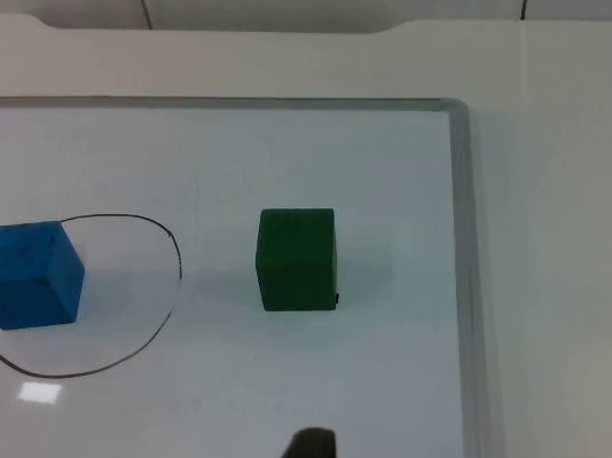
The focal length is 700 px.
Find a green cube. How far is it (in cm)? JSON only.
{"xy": [296, 238], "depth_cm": 44.0}
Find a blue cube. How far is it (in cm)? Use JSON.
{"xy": [41, 269], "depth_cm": 43.2}
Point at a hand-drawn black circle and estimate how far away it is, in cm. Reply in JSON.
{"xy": [67, 376], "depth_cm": 44.5}
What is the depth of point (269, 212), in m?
0.46
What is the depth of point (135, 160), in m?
0.57
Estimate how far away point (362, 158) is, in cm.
56.5
